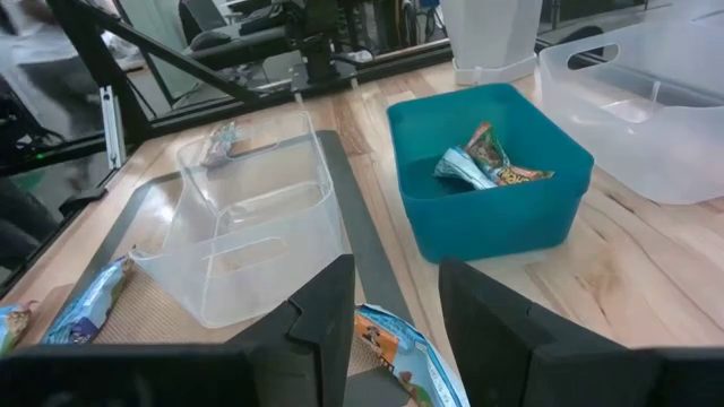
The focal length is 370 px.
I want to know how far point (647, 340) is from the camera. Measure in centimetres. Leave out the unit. 20.2
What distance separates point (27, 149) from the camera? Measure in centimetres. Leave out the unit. 70.8
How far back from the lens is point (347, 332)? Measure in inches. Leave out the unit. 3.5
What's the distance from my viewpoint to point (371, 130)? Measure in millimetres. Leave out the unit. 517
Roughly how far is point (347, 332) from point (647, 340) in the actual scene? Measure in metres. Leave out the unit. 0.203
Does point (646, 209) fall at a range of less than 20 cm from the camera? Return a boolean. False
